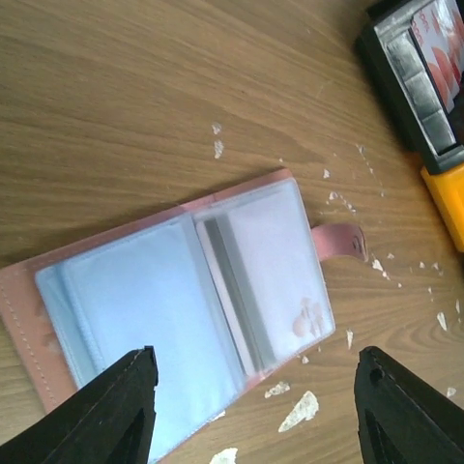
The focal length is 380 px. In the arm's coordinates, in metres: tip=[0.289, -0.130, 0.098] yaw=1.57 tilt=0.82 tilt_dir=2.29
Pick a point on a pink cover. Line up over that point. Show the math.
Pink cover: pixel (12, 284)
Where the gripper would land: (135, 329)
Error right in the image ≈ -0.043 m
Error up in the image ≈ 0.020 m
Image right, in the arm's axes = (cos(yaw), sin(yaw)) = (cos(1.57), sin(1.57)) = (0.001, 1.000)
Image up, in the arm's axes = (-sin(yaw), cos(yaw)) = (-1.000, 0.001)
Move = error right × image right + error up × image up = -0.043 × (0.001, 1.000) + 0.020 × (-1.000, 0.001) = (-0.020, -0.043) m
Goal = tip + move = (0.289, -0.130) + (-0.020, -0.043) = (0.269, -0.173) m
Distance to move = √((-0.020)² + (-0.043)²) = 0.047 m
Lined up already (within 0.02 m)? 0.047 ≥ 0.02, so no
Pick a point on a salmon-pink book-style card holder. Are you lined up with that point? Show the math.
Salmon-pink book-style card holder: pixel (211, 280)
Where the gripper would land: (135, 329)
Error right in the image ≈ 0.037 m
Error up in the image ≈ 0.018 m
Image right, in the arm's axes = (cos(yaw), sin(yaw)) = (cos(1.57), sin(1.57)) = (0.001, 1.000)
Image up, in the arm's axes = (-sin(yaw), cos(yaw)) = (-1.000, 0.001)
Move = error right × image right + error up × image up = 0.037 × (0.001, 1.000) + 0.018 × (-1.000, 0.001) = (-0.018, 0.037) m
Goal = tip + move = (0.289, -0.130) + (-0.018, 0.037) = (0.271, -0.093) m
Distance to move = √((-0.018)² + 0.037²) = 0.041 m
Lined up (within 0.02 m)? 0.041 ≥ 0.02, so no
